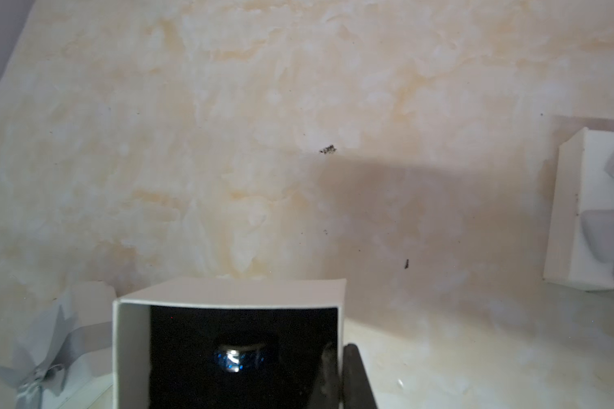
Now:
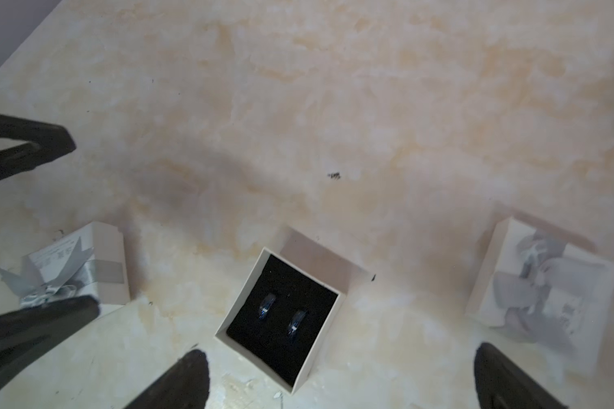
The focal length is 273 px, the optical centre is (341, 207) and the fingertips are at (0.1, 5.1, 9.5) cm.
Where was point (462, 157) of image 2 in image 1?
[488, 72]
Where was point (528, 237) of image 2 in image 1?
out of view
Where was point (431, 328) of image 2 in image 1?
[500, 313]
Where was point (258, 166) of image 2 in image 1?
[239, 167]
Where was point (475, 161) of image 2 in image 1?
[507, 72]
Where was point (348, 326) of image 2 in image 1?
[389, 333]
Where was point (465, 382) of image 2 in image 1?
[569, 375]
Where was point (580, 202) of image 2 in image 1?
out of view
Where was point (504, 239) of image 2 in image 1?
[582, 163]
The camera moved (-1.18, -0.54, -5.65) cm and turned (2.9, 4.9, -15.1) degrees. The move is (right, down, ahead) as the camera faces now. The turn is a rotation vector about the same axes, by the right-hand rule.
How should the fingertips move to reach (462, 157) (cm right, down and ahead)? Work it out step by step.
In image 1: (488, 72)
Lens distortion: small, but non-square pixels can throw off triangulation
Depth: about 25.6 cm
Right of the camera: about 11.4 cm
Down from the camera: about -4.4 cm
From the fingertips = (right, down, depth) - fingertips = (11.4, -4.4, 25.6) - (0.1, 5.1, 9.5) = (11.3, -9.5, 16.1) cm
Between the fingers? no
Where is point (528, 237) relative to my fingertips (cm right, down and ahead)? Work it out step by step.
In image 1: out of view, so can't triangulate
Depth: about 20.5 cm
Right of the camera: about 14.1 cm
Down from the camera: about 2.1 cm
From the fingertips = (right, down, depth) - fingertips = (14.1, 2.1, 20.5) - (0.1, 5.1, 9.5) = (14.0, -3.0, 11.0) cm
Between the fingers? no
